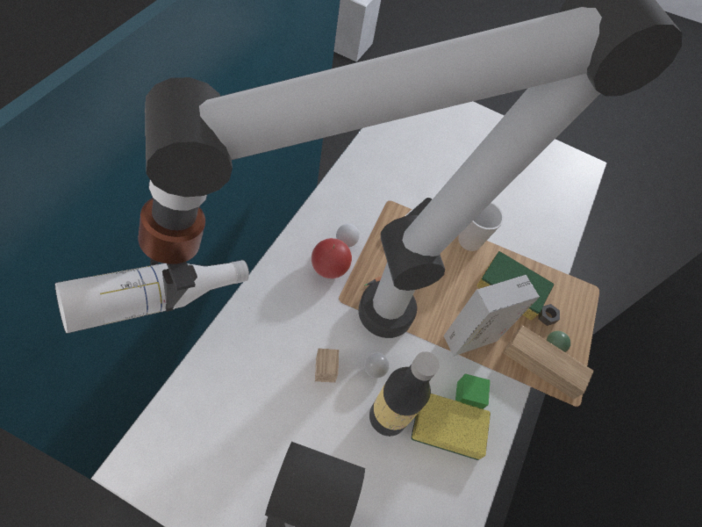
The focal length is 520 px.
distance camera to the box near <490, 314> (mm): 739
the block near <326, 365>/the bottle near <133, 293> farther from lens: block
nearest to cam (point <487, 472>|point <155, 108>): point <155, 108>
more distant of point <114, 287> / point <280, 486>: point <114, 287>
